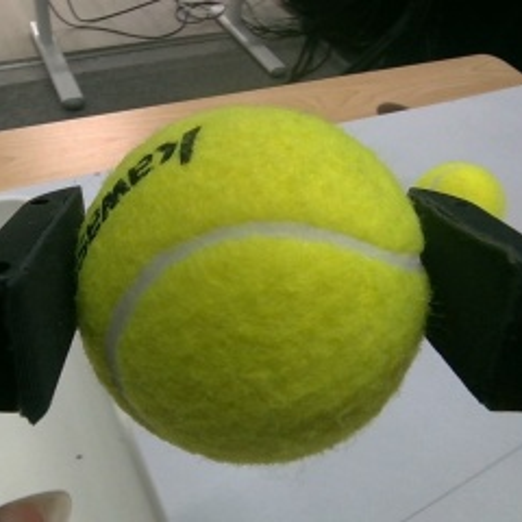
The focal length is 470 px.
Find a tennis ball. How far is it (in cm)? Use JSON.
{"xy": [253, 296], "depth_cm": 7.3}
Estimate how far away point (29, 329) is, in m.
0.08
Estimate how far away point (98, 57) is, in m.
1.79
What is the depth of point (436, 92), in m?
0.58
